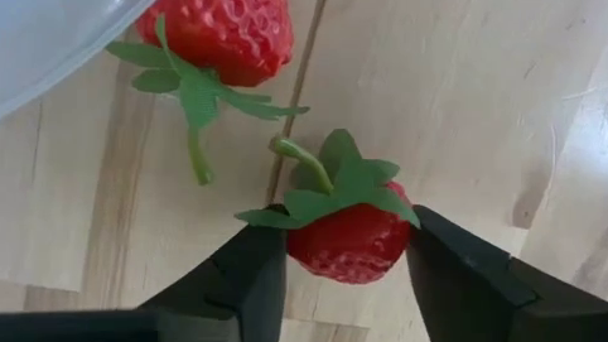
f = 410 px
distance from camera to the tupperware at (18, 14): 3.6 inches
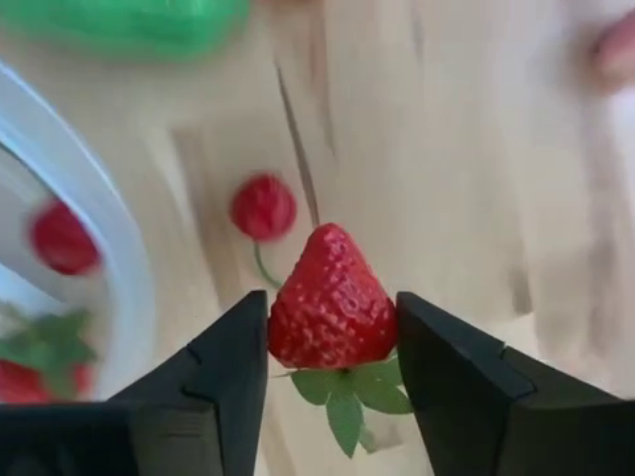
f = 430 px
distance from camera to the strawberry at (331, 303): 3.8 inches
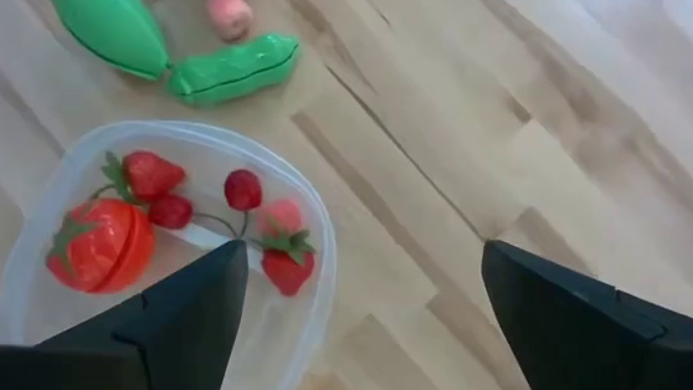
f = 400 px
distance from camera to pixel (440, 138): 11.1 inches
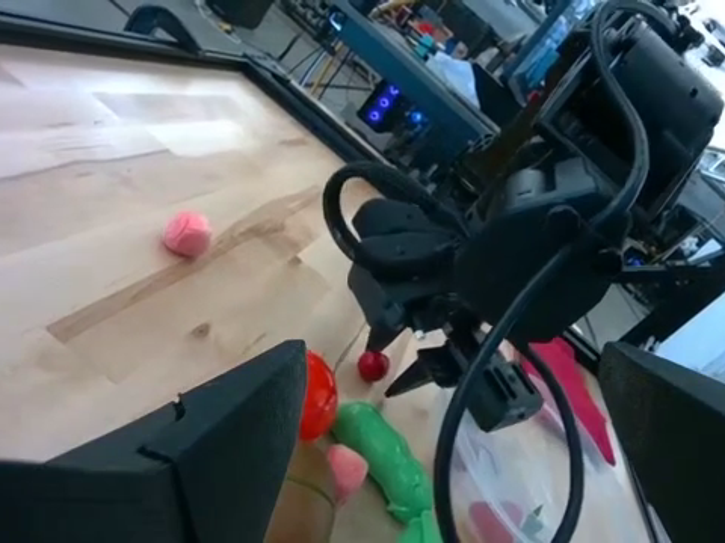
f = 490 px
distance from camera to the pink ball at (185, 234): 14.9 inches
